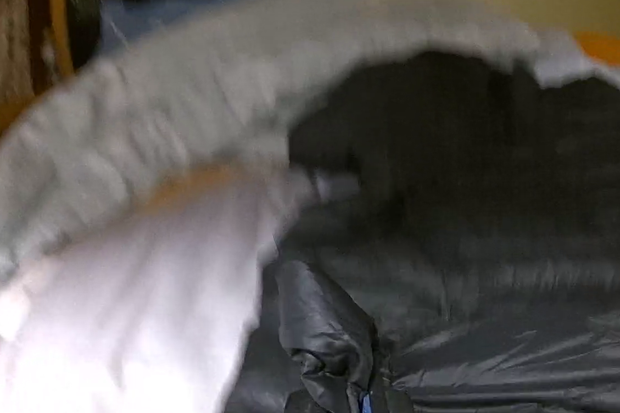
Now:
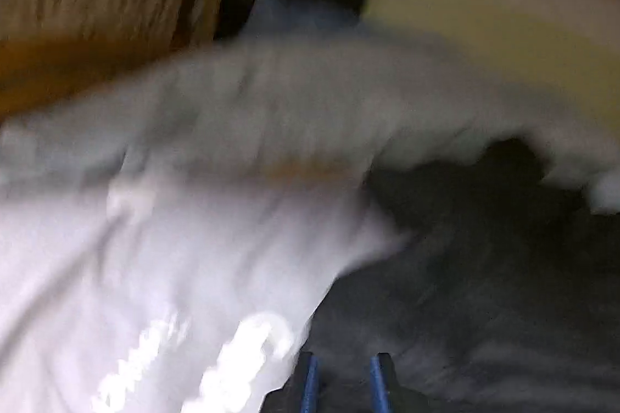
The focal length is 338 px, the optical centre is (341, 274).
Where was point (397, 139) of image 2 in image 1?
[282, 105]
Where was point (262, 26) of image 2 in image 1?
[113, 43]
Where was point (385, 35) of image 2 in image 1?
[244, 0]
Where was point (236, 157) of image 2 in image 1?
[105, 205]
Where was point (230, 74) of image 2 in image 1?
[78, 113]
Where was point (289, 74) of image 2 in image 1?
[141, 83]
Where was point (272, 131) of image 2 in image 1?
[135, 157]
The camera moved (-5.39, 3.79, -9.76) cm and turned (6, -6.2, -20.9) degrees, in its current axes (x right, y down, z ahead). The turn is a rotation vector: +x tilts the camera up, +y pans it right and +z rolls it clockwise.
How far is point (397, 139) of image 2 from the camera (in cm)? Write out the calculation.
In image 1: (282, 105)
Lens distortion: too large to triangulate
Depth by eye: about 57.4 cm
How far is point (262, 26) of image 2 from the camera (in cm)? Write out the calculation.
In image 1: (113, 43)
Lens distortion: too large to triangulate
Depth by eye: about 82.1 cm
